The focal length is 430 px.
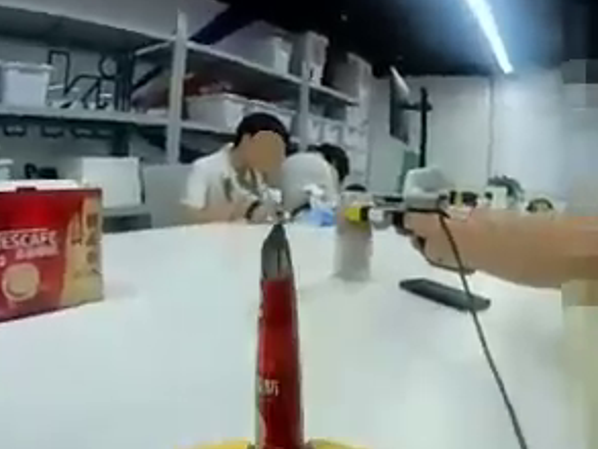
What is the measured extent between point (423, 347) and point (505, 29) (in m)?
4.429

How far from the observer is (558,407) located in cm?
33.4

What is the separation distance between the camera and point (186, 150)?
3.283 metres

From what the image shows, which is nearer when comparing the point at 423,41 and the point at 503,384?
the point at 503,384

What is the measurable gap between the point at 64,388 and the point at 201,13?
12.462 feet

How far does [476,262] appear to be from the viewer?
1.950 feet

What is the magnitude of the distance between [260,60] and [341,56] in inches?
64.76

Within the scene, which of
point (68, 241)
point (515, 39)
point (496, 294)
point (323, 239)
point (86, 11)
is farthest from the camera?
point (515, 39)

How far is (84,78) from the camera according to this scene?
2.623 metres

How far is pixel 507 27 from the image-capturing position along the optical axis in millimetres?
3727

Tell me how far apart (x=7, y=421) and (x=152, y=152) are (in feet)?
10.250

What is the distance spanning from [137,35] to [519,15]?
3364 millimetres

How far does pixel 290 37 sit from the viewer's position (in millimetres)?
4011

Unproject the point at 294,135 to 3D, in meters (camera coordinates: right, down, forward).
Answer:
(-0.037, -0.798, 3.824)

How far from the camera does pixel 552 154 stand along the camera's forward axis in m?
4.280

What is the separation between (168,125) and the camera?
2.574 meters

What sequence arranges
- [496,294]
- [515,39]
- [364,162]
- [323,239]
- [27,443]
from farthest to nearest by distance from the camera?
1. [364,162]
2. [515,39]
3. [323,239]
4. [496,294]
5. [27,443]

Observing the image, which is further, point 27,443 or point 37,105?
point 37,105

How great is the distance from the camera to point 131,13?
9.395 feet

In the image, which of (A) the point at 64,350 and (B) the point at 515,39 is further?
(B) the point at 515,39

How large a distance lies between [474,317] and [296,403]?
58.3 cm

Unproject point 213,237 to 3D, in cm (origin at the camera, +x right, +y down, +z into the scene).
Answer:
(-25.2, 3.8, 125.2)

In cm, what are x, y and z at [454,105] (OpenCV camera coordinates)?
(193.7, -150.8, 501.8)
